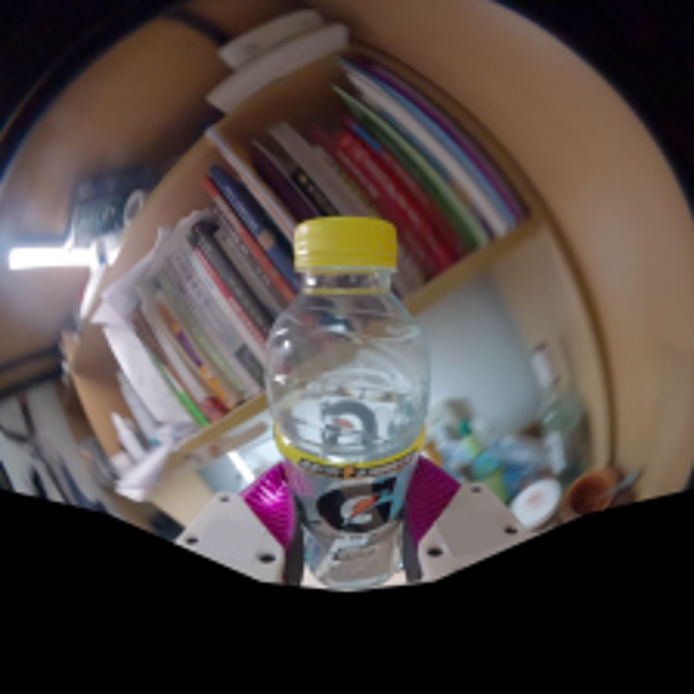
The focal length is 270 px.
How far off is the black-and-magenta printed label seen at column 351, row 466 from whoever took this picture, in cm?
It's about 8 cm away.
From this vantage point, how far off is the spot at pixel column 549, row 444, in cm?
It's 32 cm away.
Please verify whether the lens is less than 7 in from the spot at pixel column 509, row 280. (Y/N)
N
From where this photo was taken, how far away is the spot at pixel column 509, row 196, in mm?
It's 210 mm away.
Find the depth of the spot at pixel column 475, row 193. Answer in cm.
22 cm or so.
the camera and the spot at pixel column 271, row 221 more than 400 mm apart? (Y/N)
N
